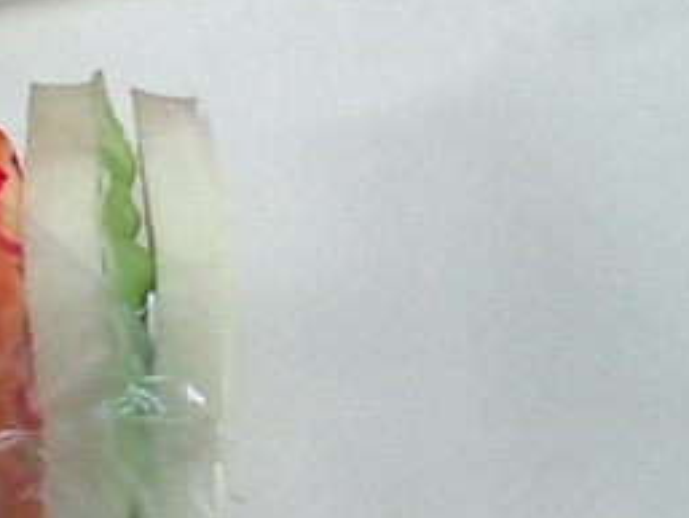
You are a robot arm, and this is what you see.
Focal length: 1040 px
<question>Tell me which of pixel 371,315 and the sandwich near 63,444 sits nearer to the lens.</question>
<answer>sandwich near 63,444</answer>
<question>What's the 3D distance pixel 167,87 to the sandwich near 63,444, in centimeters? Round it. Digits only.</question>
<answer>18</answer>
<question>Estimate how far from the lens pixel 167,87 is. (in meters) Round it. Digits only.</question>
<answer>0.29</answer>
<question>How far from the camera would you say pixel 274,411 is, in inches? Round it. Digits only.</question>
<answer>12</answer>
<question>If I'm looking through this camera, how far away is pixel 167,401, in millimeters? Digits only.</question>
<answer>134</answer>
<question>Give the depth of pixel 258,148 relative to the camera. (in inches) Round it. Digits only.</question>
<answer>12</answer>
